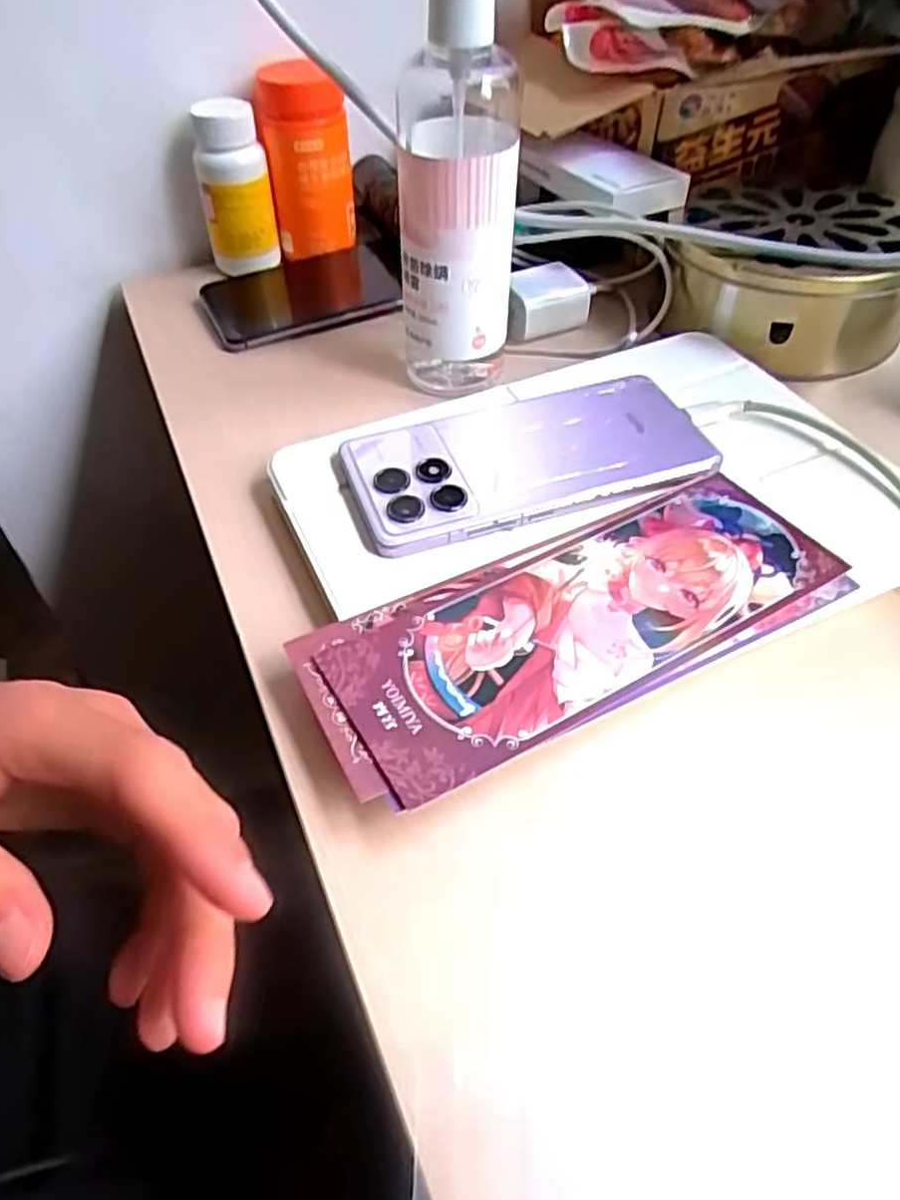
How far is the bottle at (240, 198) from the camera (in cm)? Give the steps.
Edges: (217, 97), (251, 274)
Actual size across the line of sight ≈ 11.4 cm
Apparent size = √((251 − 217)² + (274 − 97)²) = 180 px
Focal length ≈ 760 px
Distance from the camera = focal length × actual size ÷ apparent size = 760 × 11.4 ÷ 180 = 48.1 cm
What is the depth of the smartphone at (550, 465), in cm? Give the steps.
Edges: (352, 502), (692, 419)
Actual size across the line of sight ≈ 15.4 cm
Apparent size = √((692 − 352)² + (502 − 419)²) = 350 px
Distance from the camera = focal length × actual size ÷ apparent size = 760 × 15.4 ÷ 350 = 33.4 cm
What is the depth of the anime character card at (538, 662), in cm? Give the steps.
Edges: (326, 739), (782, 516)
Actual size across the line of sight ≈ 18.8 cm
Apparent size = √((782 − 326)² + (739 − 516)²) = 508 px
Distance from the camera = focal length × actual size ÷ apparent size = 760 × 18.8 ÷ 508 = 28.1 cm
